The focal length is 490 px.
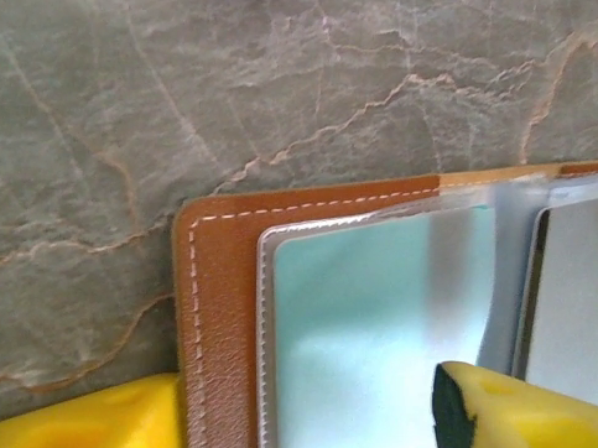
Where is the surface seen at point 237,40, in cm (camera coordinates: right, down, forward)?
(-1.0, -3.1, 8.1)

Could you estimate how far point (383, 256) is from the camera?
0.105 meters

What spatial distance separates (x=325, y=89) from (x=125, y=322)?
55mm

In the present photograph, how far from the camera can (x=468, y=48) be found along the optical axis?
10.5 cm

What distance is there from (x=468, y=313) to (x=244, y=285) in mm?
62

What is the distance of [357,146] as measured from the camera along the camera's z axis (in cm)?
9.8

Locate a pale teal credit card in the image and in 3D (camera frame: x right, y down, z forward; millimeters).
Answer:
[378,344], at (18, 27, 108)

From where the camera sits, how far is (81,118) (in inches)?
2.90

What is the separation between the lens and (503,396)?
74mm

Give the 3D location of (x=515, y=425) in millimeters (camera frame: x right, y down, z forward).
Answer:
(30, 28, 68)

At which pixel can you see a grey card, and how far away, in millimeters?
(582, 282), 143 millimeters

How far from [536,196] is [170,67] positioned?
96 mm

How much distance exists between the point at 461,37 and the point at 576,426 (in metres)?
0.078

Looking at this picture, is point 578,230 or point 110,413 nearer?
point 110,413

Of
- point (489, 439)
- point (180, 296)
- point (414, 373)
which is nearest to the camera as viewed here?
point (489, 439)

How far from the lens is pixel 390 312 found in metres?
0.108

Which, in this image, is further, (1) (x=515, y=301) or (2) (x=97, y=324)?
(1) (x=515, y=301)

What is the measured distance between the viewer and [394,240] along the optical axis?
105mm

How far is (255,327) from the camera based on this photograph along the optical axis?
0.302 feet
